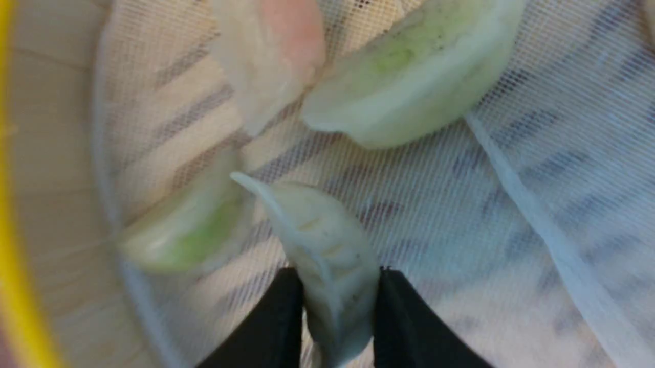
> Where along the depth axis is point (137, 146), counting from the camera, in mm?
Close to 126 mm.
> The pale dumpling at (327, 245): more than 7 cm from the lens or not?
yes
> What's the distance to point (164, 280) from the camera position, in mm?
131 mm, roughly.
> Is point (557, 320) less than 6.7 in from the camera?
yes
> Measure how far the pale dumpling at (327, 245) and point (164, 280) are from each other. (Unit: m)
Close to 0.056 m.
